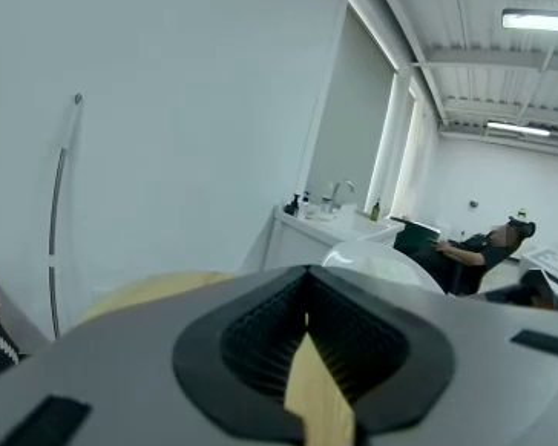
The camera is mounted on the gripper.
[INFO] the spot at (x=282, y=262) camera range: 1.249 m
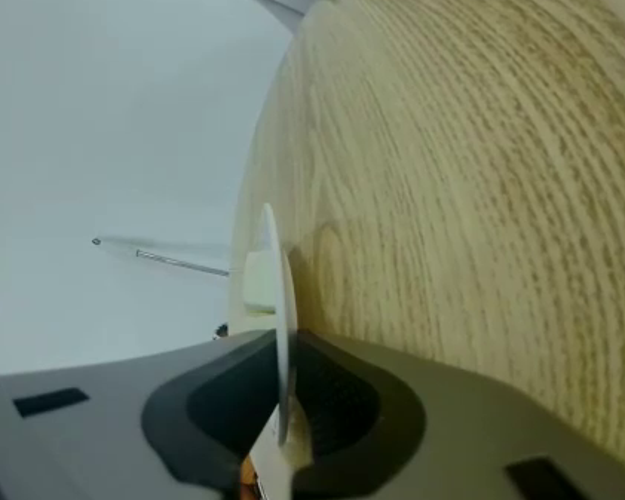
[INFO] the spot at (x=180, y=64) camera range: 0.515 m
